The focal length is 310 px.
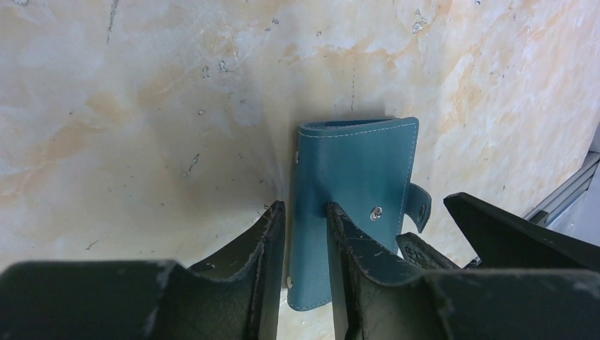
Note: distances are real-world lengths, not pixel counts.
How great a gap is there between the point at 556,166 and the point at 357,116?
1.341ft

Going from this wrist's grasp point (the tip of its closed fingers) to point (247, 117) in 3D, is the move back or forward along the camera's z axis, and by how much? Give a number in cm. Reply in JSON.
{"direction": "back", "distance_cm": 2.0}

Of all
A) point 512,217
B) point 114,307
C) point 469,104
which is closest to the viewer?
point 114,307

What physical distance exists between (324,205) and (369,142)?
1.46 inches

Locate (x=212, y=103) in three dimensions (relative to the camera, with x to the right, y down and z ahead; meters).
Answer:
(-0.036, -0.026, 0.119)

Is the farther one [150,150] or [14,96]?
[150,150]

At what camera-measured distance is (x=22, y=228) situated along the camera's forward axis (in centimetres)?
9.8

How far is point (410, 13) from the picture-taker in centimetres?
16.2

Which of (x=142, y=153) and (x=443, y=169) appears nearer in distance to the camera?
(x=142, y=153)

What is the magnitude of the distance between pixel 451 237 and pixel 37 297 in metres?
0.321

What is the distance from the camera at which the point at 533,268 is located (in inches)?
5.59

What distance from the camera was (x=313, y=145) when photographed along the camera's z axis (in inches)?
5.29

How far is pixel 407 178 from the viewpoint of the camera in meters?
0.171

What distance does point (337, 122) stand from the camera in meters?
0.156

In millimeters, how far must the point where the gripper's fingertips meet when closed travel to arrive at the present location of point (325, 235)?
20

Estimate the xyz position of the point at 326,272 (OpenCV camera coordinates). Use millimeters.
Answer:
(12, 57, 171)

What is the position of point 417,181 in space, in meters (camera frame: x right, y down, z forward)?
(0.083, 0.009, 0.225)

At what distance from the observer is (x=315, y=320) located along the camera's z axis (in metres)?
0.213

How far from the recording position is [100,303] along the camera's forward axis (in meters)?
0.030

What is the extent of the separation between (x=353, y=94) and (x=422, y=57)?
0.056 m

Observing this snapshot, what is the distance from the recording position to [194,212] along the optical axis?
131mm

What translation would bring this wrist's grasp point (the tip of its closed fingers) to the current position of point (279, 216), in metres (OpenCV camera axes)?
(-0.010, -0.001, -0.028)

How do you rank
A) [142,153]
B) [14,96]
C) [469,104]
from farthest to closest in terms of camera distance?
1. [469,104]
2. [142,153]
3. [14,96]

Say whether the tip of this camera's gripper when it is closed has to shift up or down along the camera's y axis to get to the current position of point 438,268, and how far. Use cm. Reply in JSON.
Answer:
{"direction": "down", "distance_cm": 2.3}

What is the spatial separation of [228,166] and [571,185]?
0.602m

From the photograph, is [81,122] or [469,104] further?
[469,104]

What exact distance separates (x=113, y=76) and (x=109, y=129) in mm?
18
